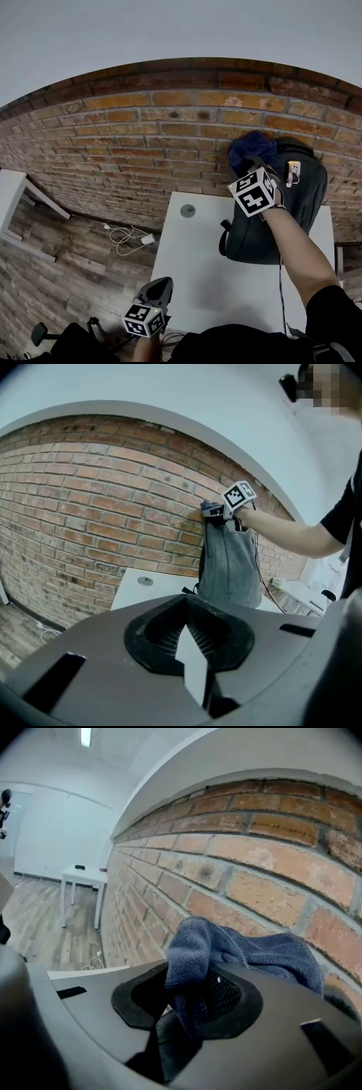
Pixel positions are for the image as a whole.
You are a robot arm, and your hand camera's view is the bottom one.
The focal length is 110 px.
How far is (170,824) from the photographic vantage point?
30.6cm

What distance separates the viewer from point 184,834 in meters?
0.248

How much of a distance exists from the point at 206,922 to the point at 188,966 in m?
0.044

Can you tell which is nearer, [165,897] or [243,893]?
[243,893]

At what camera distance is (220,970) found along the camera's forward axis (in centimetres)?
7.6

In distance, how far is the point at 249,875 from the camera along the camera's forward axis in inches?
5.24

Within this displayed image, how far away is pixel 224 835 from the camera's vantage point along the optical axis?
0.165 metres

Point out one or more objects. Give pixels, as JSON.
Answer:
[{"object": "cloth", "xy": [254, 955]}]

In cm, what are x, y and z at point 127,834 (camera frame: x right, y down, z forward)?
(-53.5, -73.1, 87.8)

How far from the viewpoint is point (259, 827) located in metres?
0.119

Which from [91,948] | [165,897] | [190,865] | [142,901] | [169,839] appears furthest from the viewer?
[91,948]

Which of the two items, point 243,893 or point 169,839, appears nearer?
point 243,893

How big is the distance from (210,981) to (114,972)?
0.077m

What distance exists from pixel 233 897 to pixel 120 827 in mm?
1454

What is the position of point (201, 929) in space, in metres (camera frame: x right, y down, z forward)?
(0.019, 0.019, 0.097)

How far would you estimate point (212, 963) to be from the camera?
0.089 m

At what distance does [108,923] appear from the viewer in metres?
0.817

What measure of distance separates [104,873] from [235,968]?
83.39 inches
